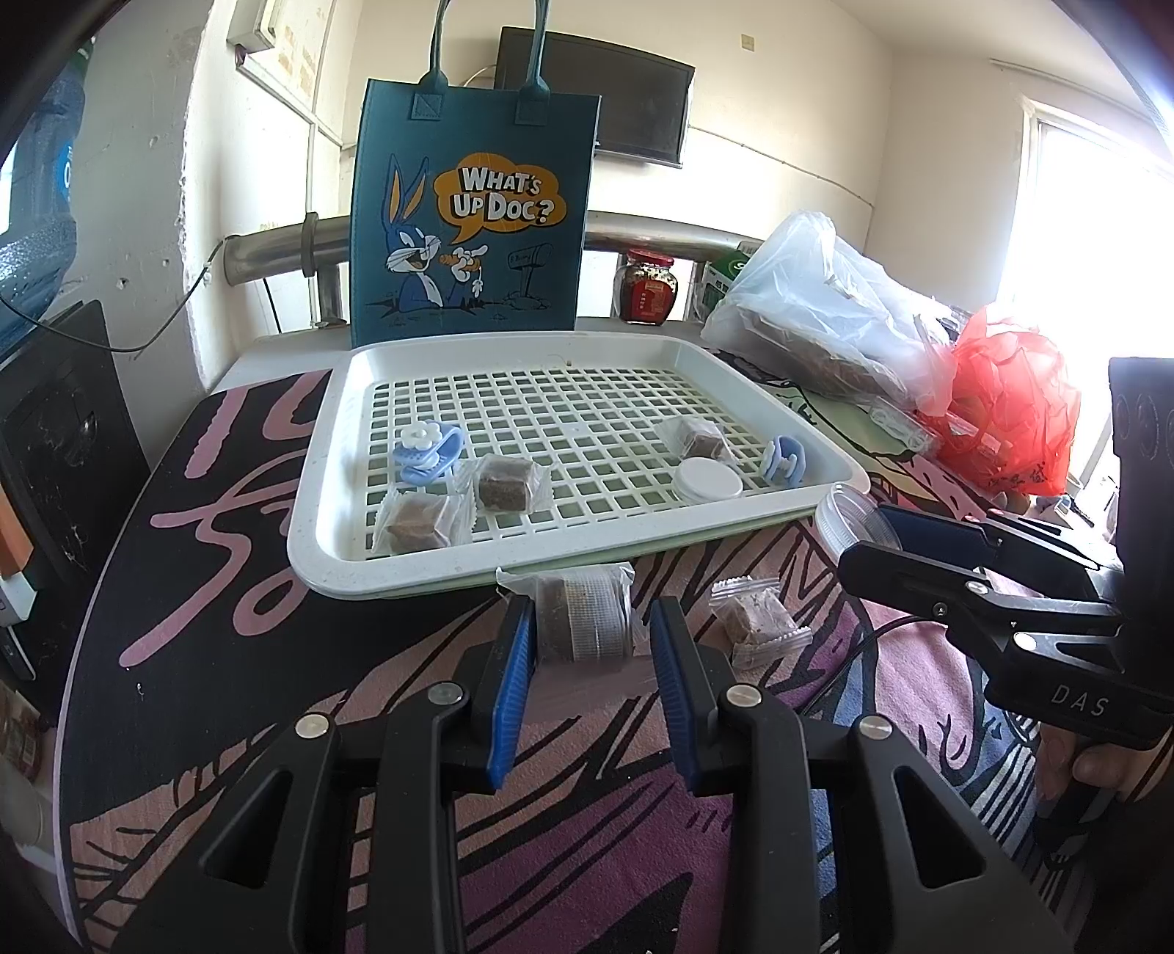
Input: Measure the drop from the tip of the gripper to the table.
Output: around 1.9 in
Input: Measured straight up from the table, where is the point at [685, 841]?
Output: around 0.0 in
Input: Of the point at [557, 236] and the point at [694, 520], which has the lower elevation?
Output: the point at [694, 520]
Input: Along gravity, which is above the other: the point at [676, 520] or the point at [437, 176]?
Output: the point at [437, 176]
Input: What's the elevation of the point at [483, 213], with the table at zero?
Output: around 5.3 in
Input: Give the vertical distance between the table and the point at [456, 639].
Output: around 0.0 in
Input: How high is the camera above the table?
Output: around 6.1 in
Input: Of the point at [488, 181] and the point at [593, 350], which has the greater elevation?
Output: the point at [488, 181]
